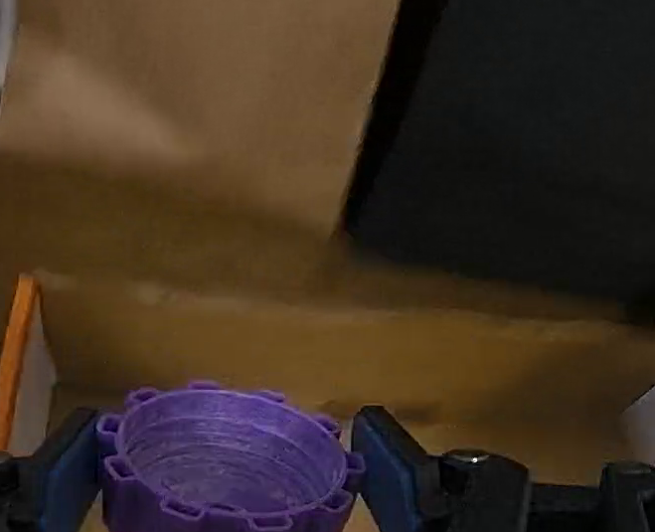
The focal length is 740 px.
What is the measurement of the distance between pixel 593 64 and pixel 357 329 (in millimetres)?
179

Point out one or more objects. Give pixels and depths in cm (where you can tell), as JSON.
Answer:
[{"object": "round purple ribbed plastic cap", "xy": [227, 489]}, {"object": "black paper bag", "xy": [631, 8], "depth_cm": 32.4}]

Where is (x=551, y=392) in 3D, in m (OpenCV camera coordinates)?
(0.113, 0.063, 0.360)

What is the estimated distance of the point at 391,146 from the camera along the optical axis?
379mm

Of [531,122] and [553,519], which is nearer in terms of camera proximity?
[553,519]

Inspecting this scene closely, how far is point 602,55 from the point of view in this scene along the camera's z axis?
0.341m

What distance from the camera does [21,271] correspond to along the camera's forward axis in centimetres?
34.4

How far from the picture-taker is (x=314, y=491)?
140mm

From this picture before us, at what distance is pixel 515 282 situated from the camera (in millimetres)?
444

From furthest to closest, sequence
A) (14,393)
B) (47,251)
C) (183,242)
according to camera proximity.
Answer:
(183,242) → (47,251) → (14,393)

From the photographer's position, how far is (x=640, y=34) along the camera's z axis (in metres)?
0.334

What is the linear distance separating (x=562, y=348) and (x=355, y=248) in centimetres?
13.8

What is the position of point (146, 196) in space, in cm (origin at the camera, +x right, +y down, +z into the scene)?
(-10.0, -3.9, 40.5)

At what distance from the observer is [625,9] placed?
325mm

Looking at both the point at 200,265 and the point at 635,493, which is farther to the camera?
the point at 200,265

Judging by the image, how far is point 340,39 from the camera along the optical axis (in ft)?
1.189

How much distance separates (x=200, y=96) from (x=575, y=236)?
8.99 inches

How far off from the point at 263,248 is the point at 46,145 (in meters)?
0.138
